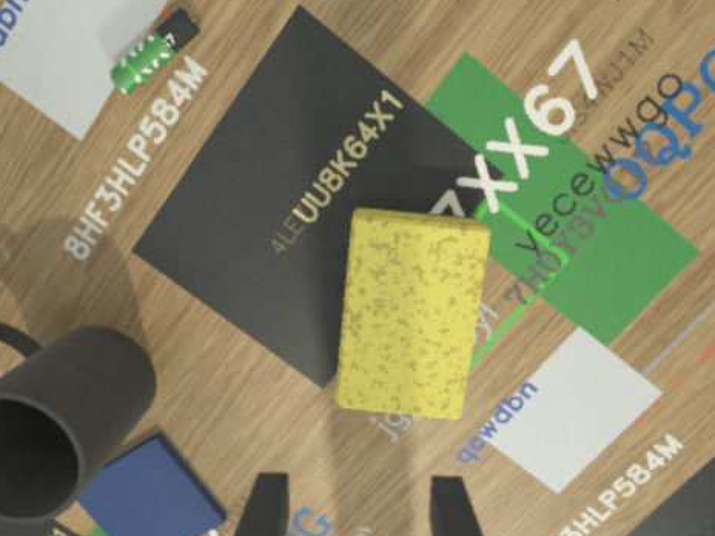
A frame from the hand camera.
Input: The sponge at pixel (410, 311) — depth in cm?
Output: 27.4 cm
Input: Which one is closer up, the battery at pixel (154, 51) or the tile at pixel (150, 502)?
Output: The battery
Input: What's nearer the camera in this picture, pixel (145, 448) or pixel (367, 233)?
Output: Pixel (367, 233)
